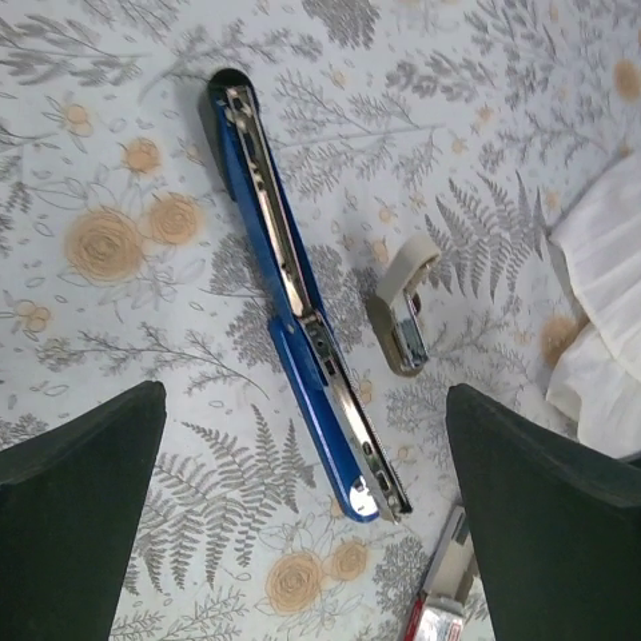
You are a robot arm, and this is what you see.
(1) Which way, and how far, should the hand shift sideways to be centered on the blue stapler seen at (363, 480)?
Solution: 36 mm to the right to line up with the blue stapler.
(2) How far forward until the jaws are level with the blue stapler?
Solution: It's 60 mm.
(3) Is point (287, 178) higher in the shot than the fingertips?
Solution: Yes.
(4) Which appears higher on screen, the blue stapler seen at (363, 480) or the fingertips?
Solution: The fingertips are higher in the 2D image.
